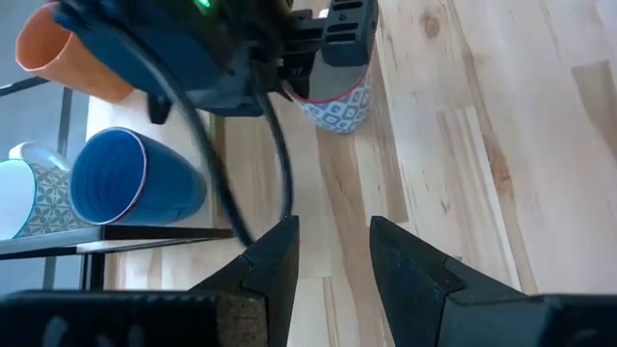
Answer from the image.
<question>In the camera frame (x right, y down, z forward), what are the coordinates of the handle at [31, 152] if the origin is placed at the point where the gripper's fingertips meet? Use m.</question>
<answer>-0.300, -0.043, 0.210</answer>
